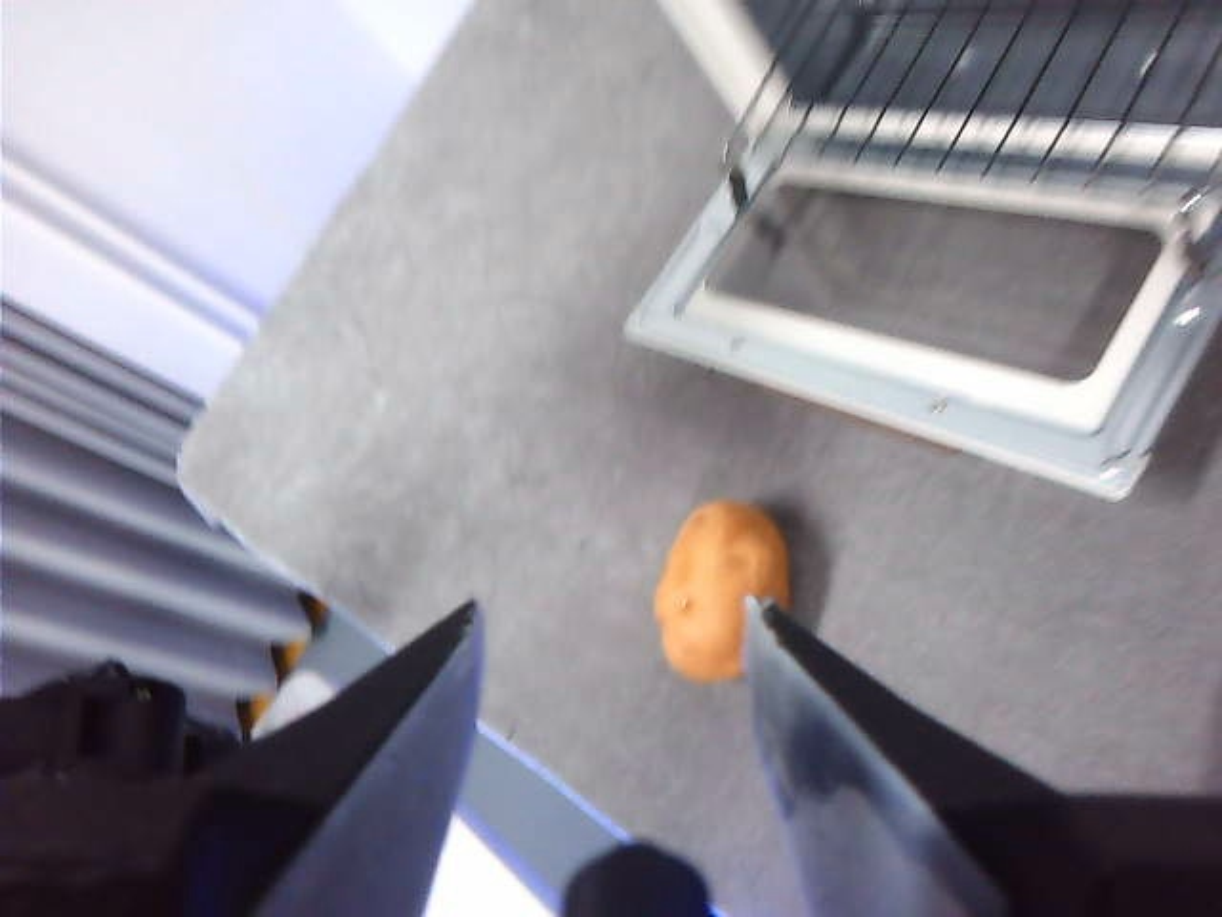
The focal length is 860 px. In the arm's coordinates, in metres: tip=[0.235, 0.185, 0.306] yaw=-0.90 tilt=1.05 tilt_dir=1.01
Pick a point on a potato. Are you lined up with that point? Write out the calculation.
Potato: pixel (724, 591)
Where the gripper would land if it went straight down: (990, 879)
Gap right in the picture ≈ -0.082 m
Gap up in the picture ≈ 0.120 m
Picture right, in the arm's axes = (cos(yaw), sin(yaw)) = (cos(-0.90), sin(-0.90)) = (0.622, -0.783)
Picture up, in the arm's axes = (-sin(yaw), cos(yaw)) = (0.783, 0.622)
Move = gap right · picture right + gap up · picture up = -0.082 · (0.622, -0.783) + 0.120 · (0.783, 0.622) = (0.043, 0.139) m
New position = tip + move = (0.235, 0.185) + (0.043, 0.139) = (0.278, 0.324) m
Length of the move = √(0.043² + 0.139²) = 0.145 m
Lined up (within 0.02 m)? 0.145 ≥ 0.02, so no
